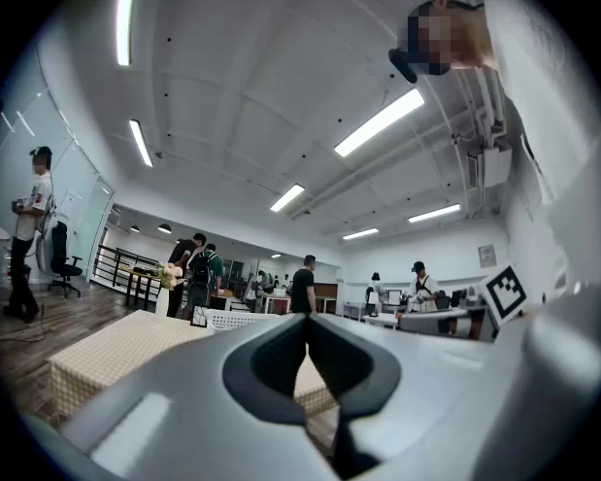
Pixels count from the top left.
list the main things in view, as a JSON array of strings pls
["gripper jaws", "people", "checkered tablecloth", "office chair", "ceiling lights", "fiducial marker", "flowers", "railing", "desks"]
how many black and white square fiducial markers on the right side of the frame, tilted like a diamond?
just one
Now find how far the basket at <243, 320> is from pixel <219, 154>. A rough figure will do. Say it as you would aloud.
three hundred fifty-seven centimetres
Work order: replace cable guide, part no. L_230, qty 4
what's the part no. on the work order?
L_230
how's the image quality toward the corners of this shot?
The corners go dark from heavy fisheye vignetting.
